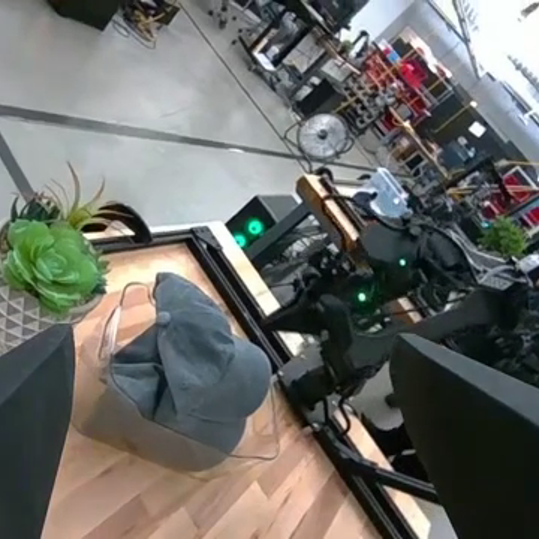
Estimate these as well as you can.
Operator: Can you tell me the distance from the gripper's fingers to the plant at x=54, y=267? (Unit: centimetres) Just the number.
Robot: 39.7
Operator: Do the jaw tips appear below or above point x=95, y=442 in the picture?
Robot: above
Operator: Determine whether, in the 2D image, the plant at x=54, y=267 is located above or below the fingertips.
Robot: above
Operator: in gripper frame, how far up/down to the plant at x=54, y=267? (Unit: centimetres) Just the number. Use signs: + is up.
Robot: -9.9
